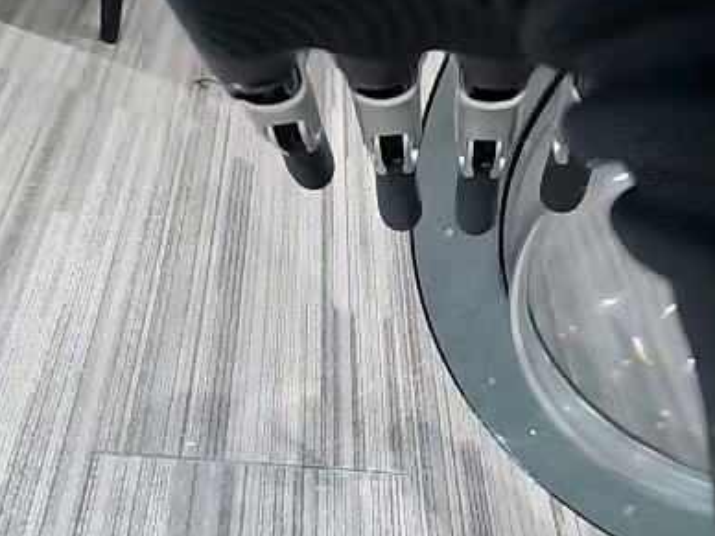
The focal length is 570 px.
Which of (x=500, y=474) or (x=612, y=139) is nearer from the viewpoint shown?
(x=612, y=139)

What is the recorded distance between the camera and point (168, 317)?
61.5cm

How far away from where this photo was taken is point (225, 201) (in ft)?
2.447

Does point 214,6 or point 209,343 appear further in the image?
point 209,343

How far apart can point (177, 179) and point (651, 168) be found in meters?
0.716

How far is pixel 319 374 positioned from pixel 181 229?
0.225 m

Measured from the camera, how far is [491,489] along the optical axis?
25.95 inches

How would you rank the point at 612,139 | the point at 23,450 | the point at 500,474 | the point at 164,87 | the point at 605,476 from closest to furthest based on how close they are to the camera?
the point at 612,139
the point at 605,476
the point at 23,450
the point at 500,474
the point at 164,87

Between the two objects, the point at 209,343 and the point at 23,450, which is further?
the point at 209,343

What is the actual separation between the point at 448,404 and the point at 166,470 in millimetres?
333

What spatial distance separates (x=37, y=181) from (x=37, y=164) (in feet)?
0.075

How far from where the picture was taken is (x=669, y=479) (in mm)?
351

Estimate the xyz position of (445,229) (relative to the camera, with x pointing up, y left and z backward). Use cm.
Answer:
(2.6, -5.8, -38.0)

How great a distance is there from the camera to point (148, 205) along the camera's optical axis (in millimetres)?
690

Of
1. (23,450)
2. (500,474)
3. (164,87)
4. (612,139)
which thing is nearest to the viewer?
(612,139)

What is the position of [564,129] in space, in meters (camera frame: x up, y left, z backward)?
(0.018, -0.027, -0.075)

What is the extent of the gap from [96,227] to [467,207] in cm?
53.6

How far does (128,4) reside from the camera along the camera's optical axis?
0.878 metres

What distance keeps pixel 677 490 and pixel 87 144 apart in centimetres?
67.6

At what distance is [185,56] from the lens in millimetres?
872

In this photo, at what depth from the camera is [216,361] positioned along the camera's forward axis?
0.608m

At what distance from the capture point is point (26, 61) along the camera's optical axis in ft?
2.407

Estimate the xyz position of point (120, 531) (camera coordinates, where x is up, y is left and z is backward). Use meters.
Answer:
(-0.212, 0.187, -0.485)
